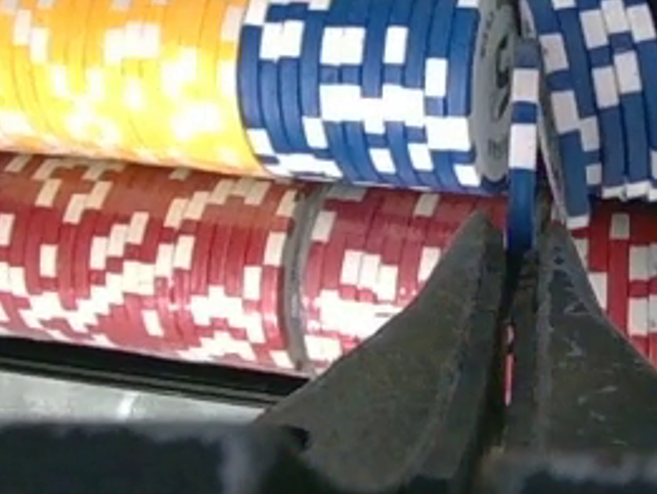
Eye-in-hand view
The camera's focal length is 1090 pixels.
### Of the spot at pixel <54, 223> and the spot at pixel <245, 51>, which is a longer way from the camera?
I'd go with the spot at pixel <54, 223>.

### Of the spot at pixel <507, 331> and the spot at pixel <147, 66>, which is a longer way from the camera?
I'd go with the spot at pixel <147, 66>.

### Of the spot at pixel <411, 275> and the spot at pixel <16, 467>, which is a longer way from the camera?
I'd go with the spot at pixel <411, 275>.

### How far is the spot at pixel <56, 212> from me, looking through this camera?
Approximately 21.4cm.

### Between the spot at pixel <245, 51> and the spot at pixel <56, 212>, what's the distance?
Best guess: 6.0cm.

